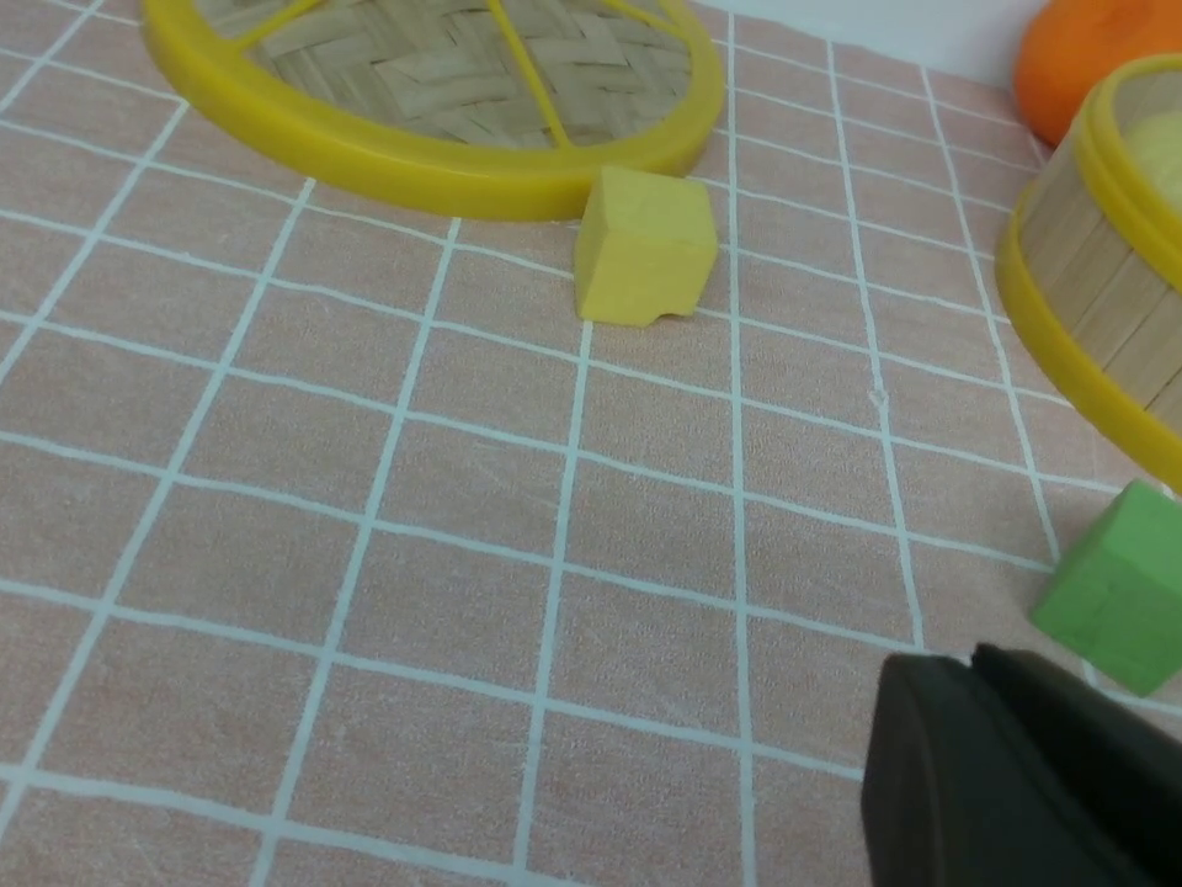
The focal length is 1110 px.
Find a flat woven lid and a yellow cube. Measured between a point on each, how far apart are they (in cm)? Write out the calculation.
Flat woven lid: at (480, 62), depth ≈ 38.1 cm
Yellow cube: at (644, 260), depth ≈ 33.0 cm
Gap in the image plane ≈ 9.2 cm
Depth gap = 38.1 − 33.0 = 5.1 cm
Distance = √(gap in the image plane² + depth gap²) = √(9.2² + 5.1²) = 10.5 cm
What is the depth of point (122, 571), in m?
0.24
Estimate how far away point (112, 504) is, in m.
0.25
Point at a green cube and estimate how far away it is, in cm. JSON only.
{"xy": [1139, 596], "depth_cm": 28.1}
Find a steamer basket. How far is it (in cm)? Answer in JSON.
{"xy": [1133, 407], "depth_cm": 35.8}
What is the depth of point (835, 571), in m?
0.30
